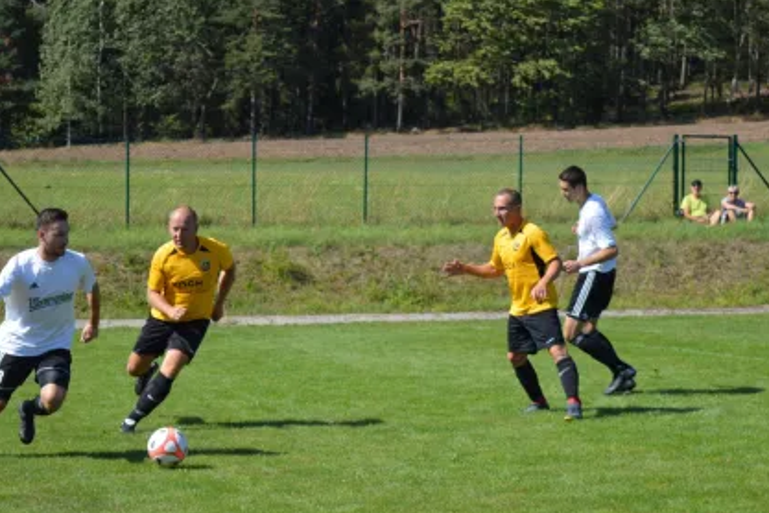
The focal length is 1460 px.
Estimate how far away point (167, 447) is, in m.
9.969
